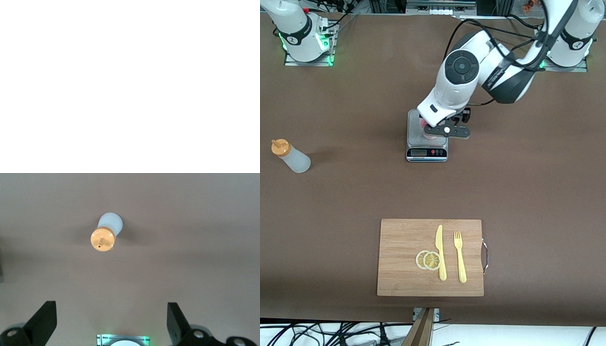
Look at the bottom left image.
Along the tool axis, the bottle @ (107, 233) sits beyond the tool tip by 25.3 centimetres.
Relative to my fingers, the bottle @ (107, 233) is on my left.
